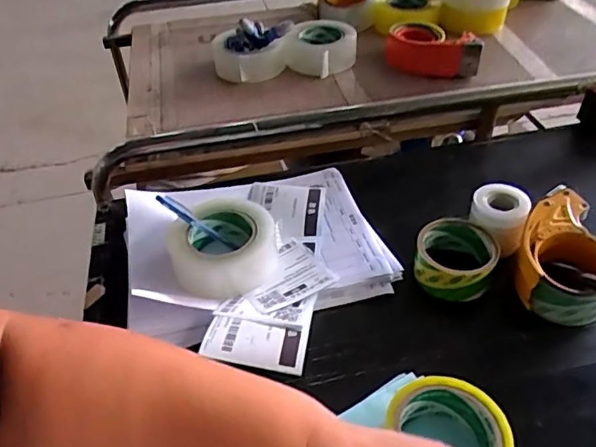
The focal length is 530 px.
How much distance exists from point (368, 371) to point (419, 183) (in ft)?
1.02

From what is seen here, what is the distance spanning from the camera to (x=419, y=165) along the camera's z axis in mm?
769

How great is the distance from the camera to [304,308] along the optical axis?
567mm

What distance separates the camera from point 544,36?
41.00 inches

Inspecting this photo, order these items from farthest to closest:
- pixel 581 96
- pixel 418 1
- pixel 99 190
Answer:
pixel 418 1 > pixel 581 96 > pixel 99 190

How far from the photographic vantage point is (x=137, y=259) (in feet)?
2.13

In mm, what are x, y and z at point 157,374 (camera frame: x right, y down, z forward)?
(-80, 87, 305)

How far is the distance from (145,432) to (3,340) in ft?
0.34

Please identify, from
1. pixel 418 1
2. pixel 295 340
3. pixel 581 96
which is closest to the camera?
pixel 295 340

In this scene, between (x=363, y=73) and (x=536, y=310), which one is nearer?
(x=536, y=310)

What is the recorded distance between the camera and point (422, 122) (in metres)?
0.81

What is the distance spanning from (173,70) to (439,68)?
0.48 m

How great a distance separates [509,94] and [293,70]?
361mm

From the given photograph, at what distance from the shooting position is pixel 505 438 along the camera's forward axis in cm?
41.6

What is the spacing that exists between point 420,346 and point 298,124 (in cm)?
35.7

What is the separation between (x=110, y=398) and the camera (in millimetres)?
297

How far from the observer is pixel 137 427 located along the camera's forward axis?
11.60 inches

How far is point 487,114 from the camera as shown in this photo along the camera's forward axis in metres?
0.81

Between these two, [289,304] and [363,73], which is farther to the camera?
[363,73]

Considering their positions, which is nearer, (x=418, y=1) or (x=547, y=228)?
(x=547, y=228)

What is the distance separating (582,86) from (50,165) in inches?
76.22

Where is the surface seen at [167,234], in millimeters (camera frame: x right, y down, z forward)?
(-157, 13, 640)

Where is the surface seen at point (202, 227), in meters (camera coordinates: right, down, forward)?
(-0.115, 0.005, 0.640)
